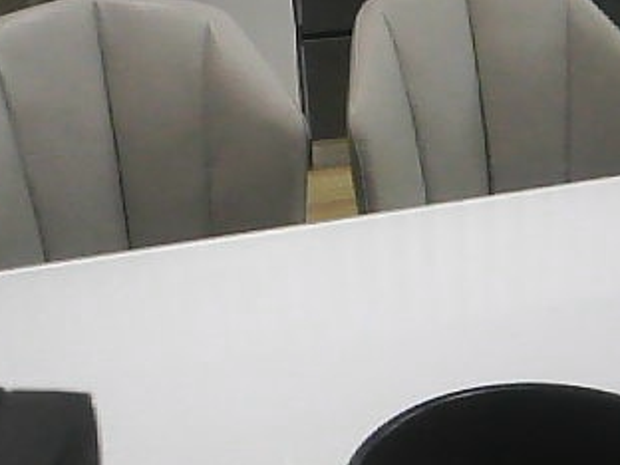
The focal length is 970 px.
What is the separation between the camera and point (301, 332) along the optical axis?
73.5cm

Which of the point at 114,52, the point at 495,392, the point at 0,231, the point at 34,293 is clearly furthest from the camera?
the point at 114,52

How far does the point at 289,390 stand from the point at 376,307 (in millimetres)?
135

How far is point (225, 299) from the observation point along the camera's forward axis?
800mm

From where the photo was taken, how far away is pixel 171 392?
2.196 feet

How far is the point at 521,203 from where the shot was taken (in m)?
0.960

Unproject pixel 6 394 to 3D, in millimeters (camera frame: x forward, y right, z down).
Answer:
(108, -32, 17)

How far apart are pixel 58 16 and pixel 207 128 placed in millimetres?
241

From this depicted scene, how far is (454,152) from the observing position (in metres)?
1.411

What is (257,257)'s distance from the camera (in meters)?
0.878

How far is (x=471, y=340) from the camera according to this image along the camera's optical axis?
704mm

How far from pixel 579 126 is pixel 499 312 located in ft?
2.424

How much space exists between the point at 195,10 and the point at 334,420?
0.872 m

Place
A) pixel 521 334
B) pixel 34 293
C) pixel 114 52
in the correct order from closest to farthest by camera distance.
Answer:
pixel 521 334, pixel 34 293, pixel 114 52

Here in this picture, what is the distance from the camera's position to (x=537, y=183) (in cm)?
143.3

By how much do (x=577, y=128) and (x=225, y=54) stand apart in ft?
1.697

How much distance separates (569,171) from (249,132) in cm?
48.1

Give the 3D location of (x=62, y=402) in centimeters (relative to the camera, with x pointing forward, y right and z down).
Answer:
(10.6, -2.6, 1.8)

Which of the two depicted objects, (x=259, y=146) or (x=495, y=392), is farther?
(x=259, y=146)

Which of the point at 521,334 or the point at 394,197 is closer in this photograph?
the point at 521,334

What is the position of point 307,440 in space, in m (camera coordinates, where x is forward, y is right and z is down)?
(0.601, -0.002, 0.128)

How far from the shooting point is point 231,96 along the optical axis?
1.314 meters
